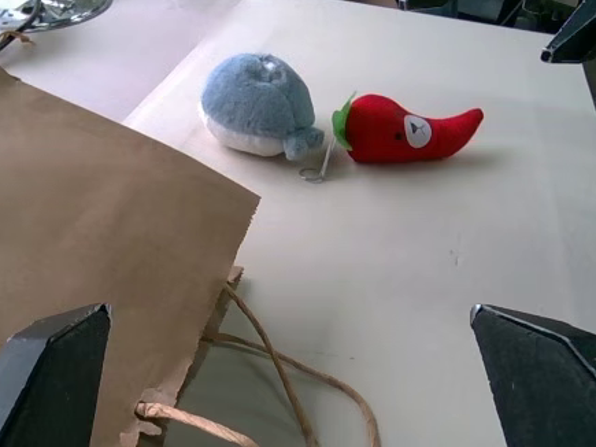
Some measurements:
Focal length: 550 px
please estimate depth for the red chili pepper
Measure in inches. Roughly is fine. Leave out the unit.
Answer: 15
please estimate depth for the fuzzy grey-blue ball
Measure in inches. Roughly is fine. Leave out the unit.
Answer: 14
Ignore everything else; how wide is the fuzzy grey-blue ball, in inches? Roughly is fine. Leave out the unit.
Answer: 3
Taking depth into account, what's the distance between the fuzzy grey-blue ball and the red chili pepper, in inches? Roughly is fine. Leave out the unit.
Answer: 4
